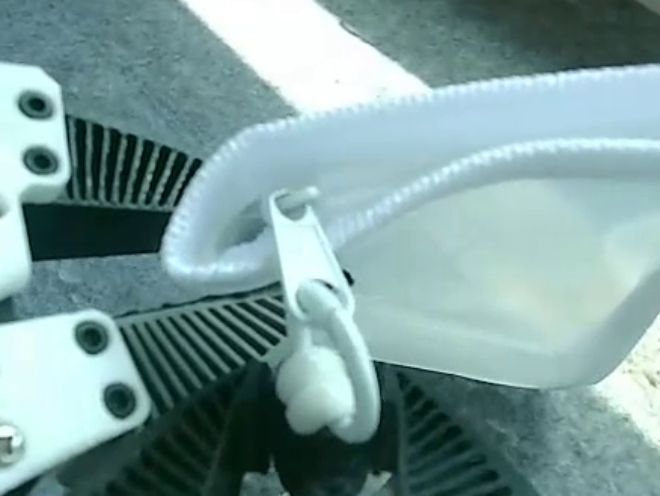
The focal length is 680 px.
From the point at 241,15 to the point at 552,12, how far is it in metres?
0.205

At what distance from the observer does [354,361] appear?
0.366ft

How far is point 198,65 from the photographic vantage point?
0.403 meters

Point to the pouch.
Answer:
(531, 240)

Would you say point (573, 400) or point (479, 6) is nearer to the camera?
point (573, 400)

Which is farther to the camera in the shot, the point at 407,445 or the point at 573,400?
the point at 573,400

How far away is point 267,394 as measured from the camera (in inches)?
4.57

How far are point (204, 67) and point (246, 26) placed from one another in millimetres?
44

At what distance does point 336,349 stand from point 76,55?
1.152ft

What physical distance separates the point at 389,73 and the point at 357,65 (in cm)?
2.0

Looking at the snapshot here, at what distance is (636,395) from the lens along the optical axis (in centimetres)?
31.0

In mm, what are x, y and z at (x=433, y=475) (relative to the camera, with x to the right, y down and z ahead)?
(14, 32, 95)

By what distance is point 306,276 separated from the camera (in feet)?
0.375

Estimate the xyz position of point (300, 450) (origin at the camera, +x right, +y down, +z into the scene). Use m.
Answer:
(-0.005, 0.033, 0.110)

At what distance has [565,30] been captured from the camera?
0.446 m

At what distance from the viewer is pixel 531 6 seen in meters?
0.457

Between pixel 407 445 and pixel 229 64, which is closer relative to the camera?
pixel 407 445

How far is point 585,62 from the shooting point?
0.431 metres
